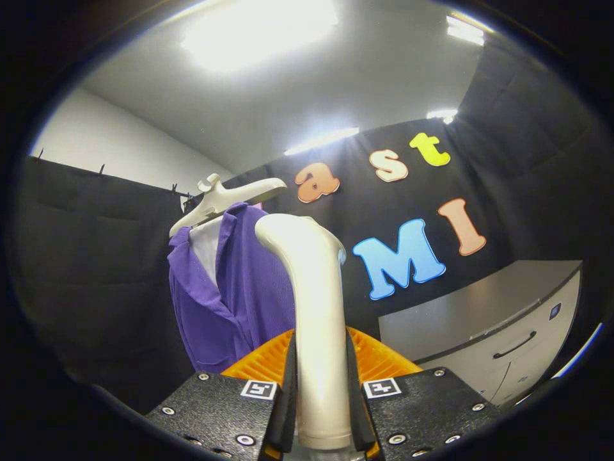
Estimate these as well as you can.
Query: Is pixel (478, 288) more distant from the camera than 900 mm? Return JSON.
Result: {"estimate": false}
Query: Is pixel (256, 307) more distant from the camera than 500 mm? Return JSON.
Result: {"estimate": false}
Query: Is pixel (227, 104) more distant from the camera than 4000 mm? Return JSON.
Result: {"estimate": false}
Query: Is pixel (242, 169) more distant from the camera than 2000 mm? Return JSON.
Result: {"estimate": true}
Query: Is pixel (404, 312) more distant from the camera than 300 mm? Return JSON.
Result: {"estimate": true}
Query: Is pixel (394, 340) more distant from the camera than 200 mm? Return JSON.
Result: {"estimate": true}
